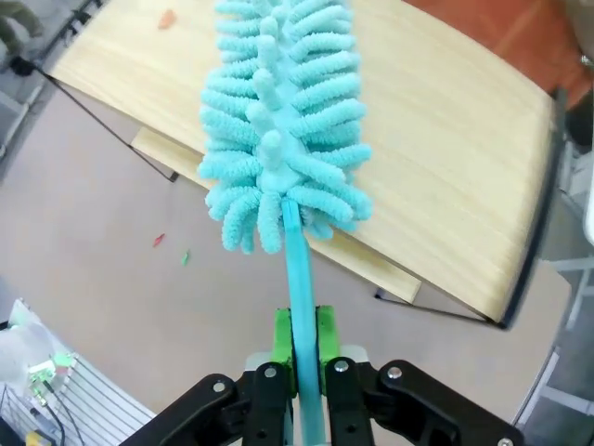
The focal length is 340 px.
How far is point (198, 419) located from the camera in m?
0.089

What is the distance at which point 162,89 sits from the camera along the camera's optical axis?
0.654ft

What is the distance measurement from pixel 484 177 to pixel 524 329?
494 mm

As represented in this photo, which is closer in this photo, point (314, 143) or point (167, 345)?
point (314, 143)

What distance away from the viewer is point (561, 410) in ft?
4.051

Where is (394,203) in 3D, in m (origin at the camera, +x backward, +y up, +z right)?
(-0.184, 0.015, 0.055)

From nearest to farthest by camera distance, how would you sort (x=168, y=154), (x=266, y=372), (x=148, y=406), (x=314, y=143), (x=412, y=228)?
(x=266, y=372), (x=314, y=143), (x=412, y=228), (x=168, y=154), (x=148, y=406)

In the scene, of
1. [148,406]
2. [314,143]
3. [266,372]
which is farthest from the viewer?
[148,406]

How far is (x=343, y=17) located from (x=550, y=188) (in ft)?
0.582

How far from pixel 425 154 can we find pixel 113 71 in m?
0.226

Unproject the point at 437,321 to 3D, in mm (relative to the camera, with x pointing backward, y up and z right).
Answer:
(-510, -152, 233)

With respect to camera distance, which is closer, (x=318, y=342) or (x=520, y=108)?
(x=318, y=342)

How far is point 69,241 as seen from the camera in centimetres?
52.4

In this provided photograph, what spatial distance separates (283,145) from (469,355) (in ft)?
1.768

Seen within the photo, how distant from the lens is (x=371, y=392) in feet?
0.330

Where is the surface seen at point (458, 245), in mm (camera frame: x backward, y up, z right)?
(-181, -10, 94)

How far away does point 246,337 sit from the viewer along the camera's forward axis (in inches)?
19.85

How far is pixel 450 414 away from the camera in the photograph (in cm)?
8.0

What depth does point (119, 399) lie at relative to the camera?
61.8 cm

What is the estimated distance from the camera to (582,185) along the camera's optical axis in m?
1.317

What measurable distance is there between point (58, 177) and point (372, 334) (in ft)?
2.150

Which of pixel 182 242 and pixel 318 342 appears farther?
pixel 182 242

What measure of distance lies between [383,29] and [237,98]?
13.6 centimetres
